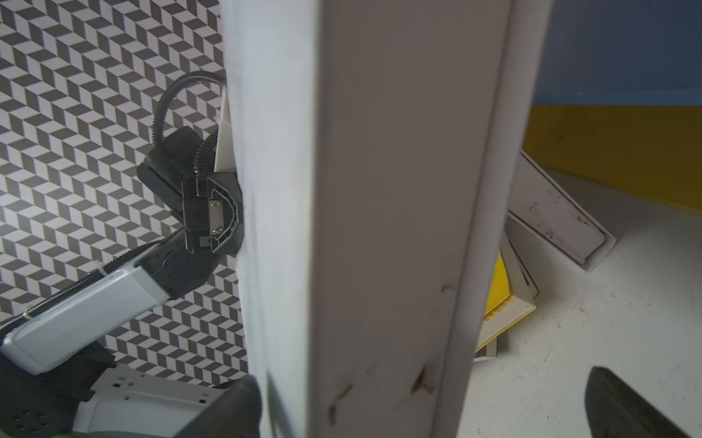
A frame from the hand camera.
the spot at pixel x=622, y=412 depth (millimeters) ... 66
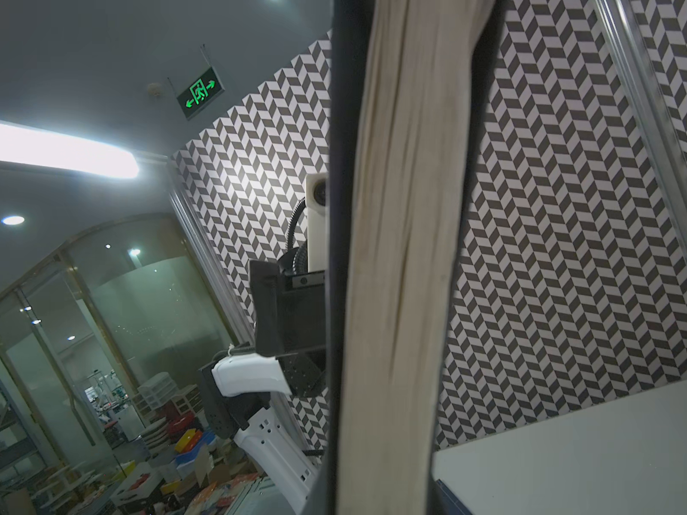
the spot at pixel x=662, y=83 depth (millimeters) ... 479
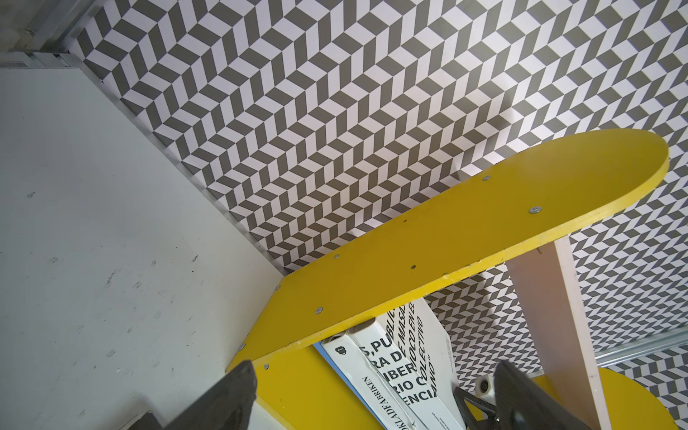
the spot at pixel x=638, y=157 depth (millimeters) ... 220
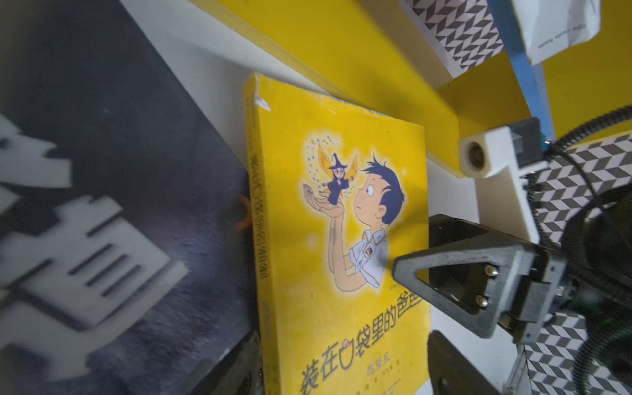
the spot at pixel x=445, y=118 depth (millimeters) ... 401
